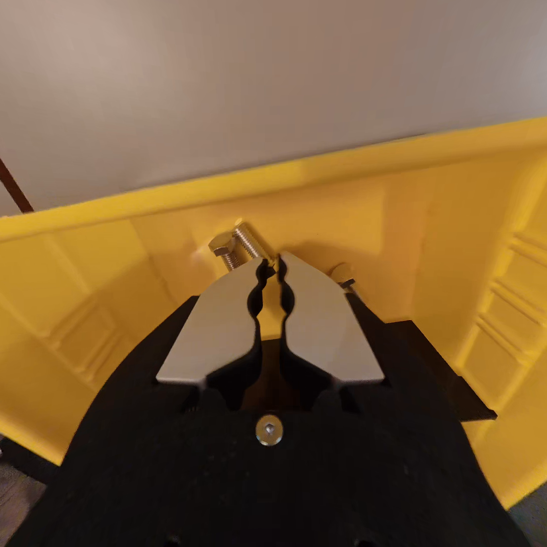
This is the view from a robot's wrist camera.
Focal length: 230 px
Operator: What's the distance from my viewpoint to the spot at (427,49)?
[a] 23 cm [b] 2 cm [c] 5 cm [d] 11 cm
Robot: d
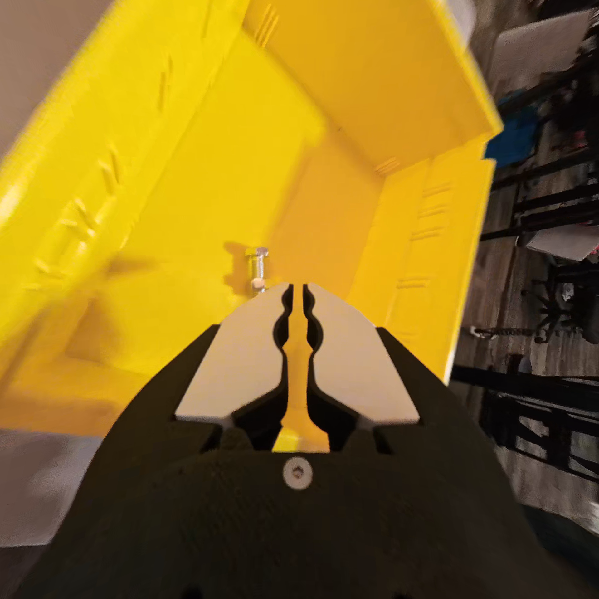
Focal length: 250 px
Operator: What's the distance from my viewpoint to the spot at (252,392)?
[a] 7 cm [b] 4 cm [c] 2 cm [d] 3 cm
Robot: a
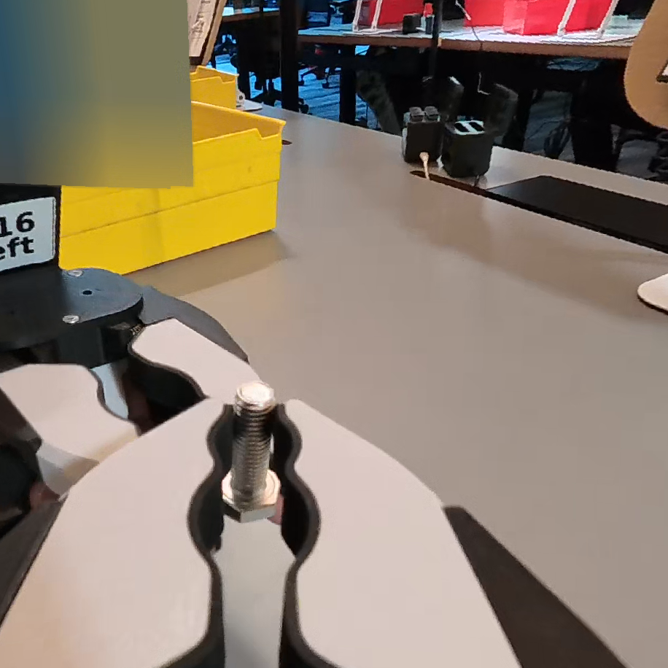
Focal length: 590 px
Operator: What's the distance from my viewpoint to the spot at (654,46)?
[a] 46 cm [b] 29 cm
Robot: a
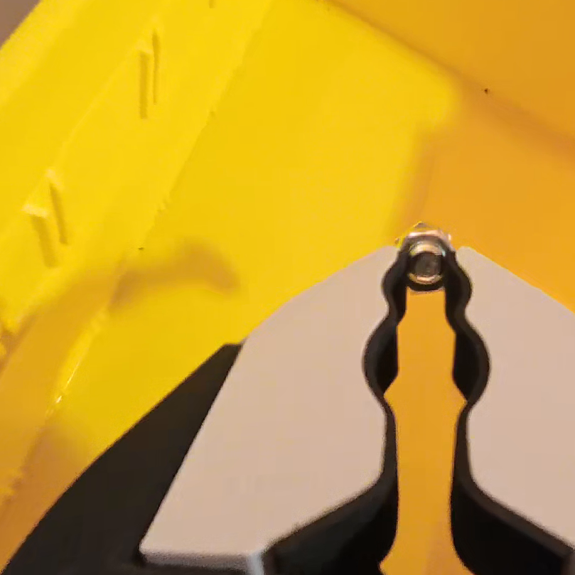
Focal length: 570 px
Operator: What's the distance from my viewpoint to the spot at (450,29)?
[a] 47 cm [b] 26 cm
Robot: b
